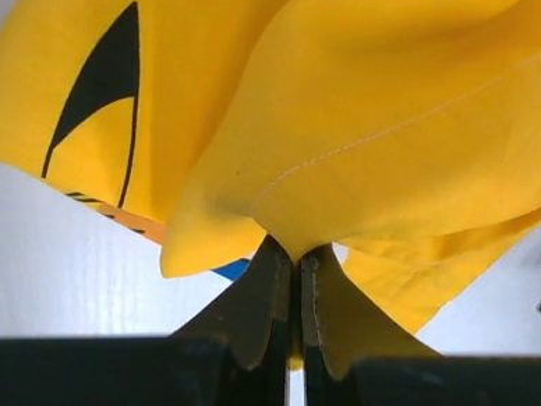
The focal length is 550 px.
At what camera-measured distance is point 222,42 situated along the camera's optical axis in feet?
0.65

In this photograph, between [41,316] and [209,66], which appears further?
[41,316]

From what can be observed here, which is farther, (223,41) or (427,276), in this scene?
(427,276)

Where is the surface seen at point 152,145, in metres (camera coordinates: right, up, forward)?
(-0.046, 0.023, 0.216)

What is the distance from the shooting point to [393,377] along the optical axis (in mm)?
33

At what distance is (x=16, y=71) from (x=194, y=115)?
6.4cm

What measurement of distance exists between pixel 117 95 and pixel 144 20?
0.03 m

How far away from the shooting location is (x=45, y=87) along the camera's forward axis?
19.3 cm

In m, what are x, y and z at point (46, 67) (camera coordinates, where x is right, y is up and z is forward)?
(-0.078, 0.047, 0.189)

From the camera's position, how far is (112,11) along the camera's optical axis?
183mm

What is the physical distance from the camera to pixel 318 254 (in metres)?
0.12

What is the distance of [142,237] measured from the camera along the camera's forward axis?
25.4 centimetres

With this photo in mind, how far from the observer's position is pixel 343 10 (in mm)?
171

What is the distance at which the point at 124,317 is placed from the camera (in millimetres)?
282

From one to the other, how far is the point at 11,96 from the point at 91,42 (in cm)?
3.4

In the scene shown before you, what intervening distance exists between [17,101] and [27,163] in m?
0.03

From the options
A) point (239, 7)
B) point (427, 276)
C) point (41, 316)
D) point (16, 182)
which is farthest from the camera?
point (427, 276)

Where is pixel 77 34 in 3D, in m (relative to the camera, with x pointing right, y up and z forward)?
(-0.066, 0.058, 0.185)

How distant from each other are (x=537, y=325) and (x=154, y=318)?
300mm

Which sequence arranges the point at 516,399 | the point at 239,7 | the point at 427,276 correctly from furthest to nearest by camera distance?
the point at 427,276, the point at 239,7, the point at 516,399

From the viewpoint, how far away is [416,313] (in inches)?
13.55

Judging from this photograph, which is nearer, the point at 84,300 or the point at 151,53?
the point at 151,53

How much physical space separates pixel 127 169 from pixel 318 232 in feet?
0.36
